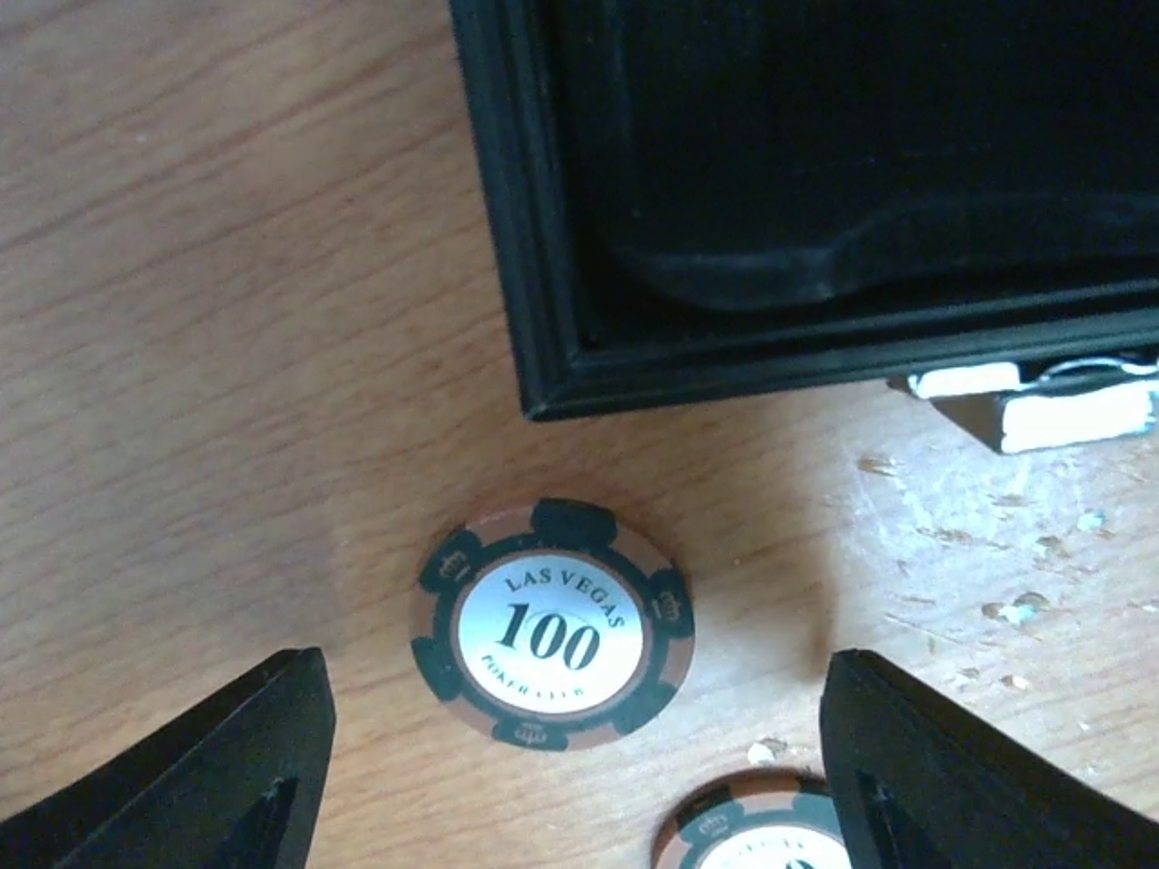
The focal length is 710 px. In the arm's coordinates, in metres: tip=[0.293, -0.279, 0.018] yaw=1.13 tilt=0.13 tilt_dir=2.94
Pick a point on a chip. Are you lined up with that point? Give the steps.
Chip: at (553, 616)
Where the gripper would land: (579, 664)
Error right in the picture ≈ -0.004 m
Error up in the picture ≈ 0.008 m
Picture right, in the arm's axes = (cos(yaw), sin(yaw)) = (cos(1.13), sin(1.13)) = (0.427, 0.904)
Picture up, in the arm's axes = (-sin(yaw), cos(yaw)) = (-0.904, 0.427)
Move = error right × picture right + error up × picture up = -0.004 × (0.427, 0.904) + 0.008 × (-0.904, 0.427) = (-0.009, 0.000) m
New position = tip + move = (0.293, -0.279) + (-0.009, 0.000) = (0.284, -0.279) m
Length of the move = √((-0.009)² + 0.000²) = 0.009 m
Lined up (within 0.02 m)? 0.009 < 0.02, so yes
